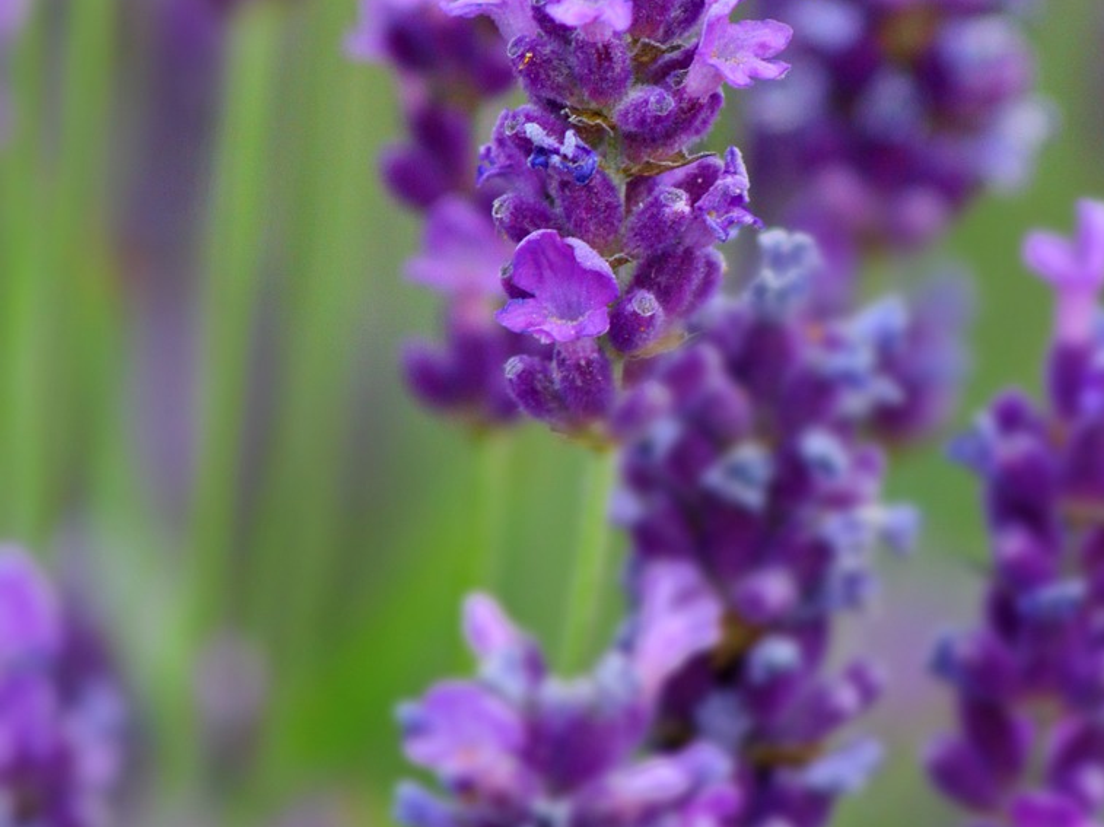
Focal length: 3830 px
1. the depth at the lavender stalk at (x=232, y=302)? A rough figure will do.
245 mm or so.
